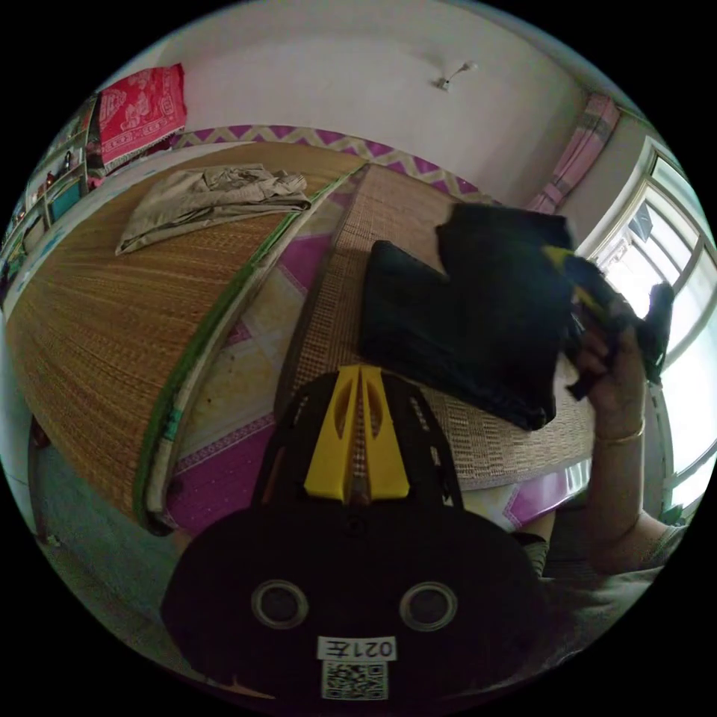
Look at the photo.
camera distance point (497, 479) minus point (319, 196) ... -306 mm
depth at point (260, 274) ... 349 mm
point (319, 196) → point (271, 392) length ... 738 mm
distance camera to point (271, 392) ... 280 mm
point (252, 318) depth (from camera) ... 323 mm
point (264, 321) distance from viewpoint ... 328 mm
